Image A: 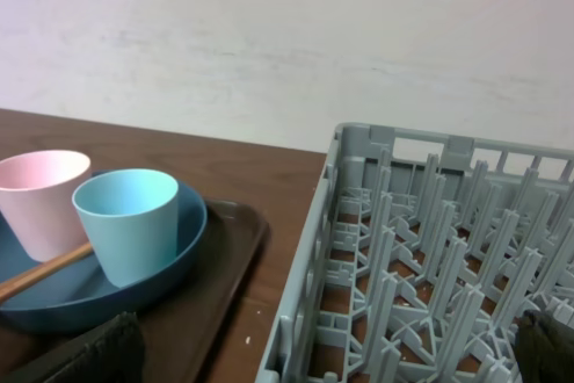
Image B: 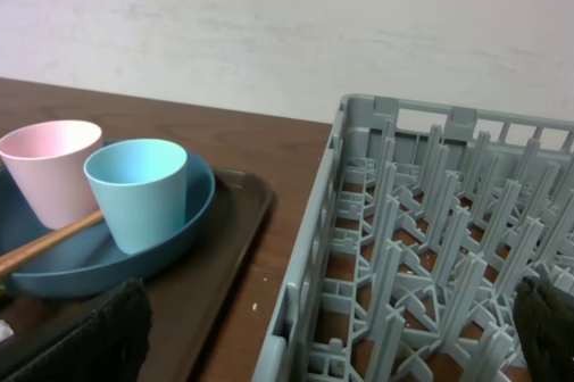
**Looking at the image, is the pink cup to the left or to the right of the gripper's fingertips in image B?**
left

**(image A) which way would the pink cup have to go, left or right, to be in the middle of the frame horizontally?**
right

